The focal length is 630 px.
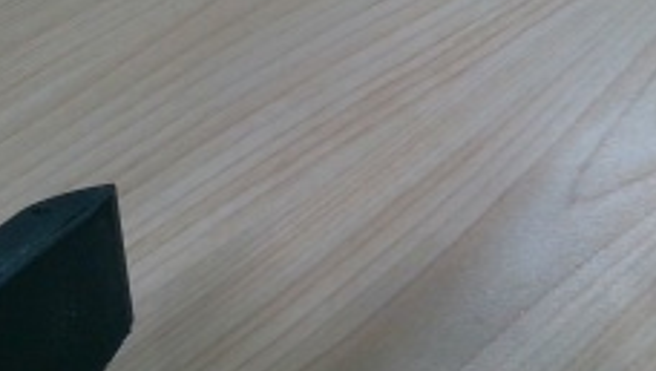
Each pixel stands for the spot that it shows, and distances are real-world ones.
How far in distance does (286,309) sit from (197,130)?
5.8 cm

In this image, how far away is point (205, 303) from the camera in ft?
0.455

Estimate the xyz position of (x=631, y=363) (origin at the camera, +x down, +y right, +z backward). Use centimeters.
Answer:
(3.4, 5.8, -11.7)

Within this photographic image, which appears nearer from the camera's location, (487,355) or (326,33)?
(487,355)

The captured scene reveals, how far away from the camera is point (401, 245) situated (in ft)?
0.457

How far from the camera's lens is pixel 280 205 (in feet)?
0.493

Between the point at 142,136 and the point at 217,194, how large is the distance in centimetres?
3.0

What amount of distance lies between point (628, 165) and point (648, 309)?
0.036 m

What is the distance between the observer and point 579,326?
122mm

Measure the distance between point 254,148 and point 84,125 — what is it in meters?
0.050

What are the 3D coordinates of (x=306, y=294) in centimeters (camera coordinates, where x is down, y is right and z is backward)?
(2.4, -0.4, -13.6)

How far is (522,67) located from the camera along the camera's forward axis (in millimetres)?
162

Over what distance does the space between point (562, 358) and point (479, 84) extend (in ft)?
0.241

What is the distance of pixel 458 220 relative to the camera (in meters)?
0.140

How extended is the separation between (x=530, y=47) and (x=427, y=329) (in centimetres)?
8.4

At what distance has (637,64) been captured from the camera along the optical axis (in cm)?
15.7

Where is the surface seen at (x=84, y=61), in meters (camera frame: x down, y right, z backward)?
(-0.037, -0.072, -0.189)

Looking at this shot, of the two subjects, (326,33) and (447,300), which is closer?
(447,300)

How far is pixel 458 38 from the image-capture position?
0.563 ft

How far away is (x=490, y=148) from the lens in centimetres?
15.0
